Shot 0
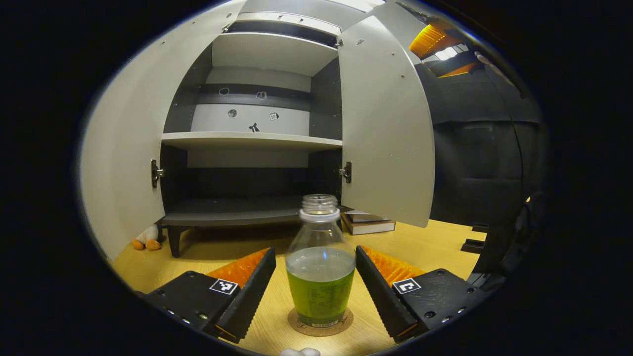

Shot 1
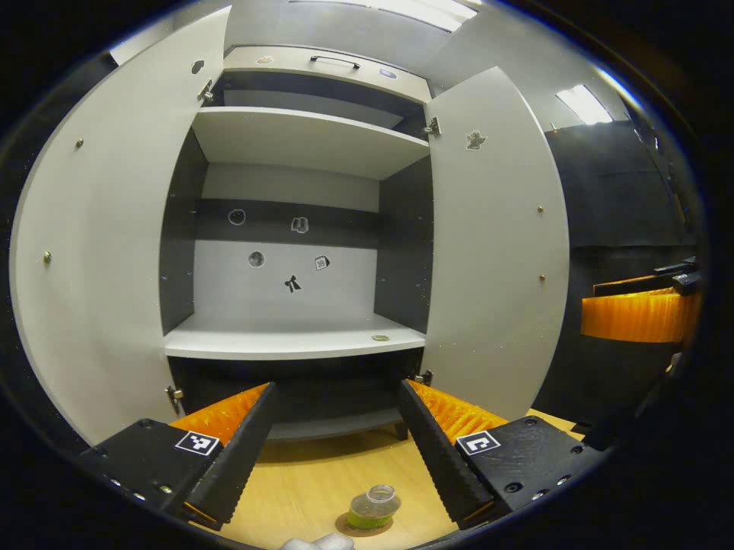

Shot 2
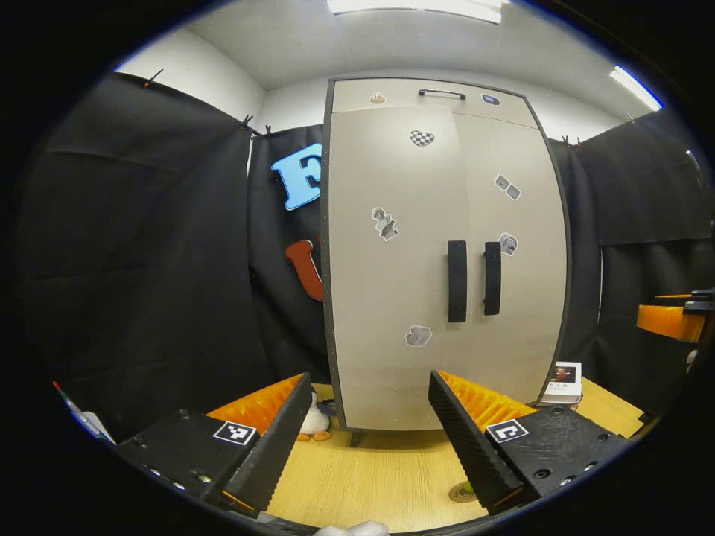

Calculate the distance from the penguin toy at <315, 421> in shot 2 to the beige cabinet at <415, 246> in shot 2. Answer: Approximately 65.9 centimetres
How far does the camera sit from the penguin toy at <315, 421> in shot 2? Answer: Approximately 59.4 centimetres
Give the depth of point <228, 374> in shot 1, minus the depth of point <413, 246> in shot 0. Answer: 13.9 centimetres
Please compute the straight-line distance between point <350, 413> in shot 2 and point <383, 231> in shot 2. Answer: Approximately 40.6 centimetres
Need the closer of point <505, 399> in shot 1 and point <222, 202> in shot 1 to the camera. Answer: Point <505, 399> in shot 1
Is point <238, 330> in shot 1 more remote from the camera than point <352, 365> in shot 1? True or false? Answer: False
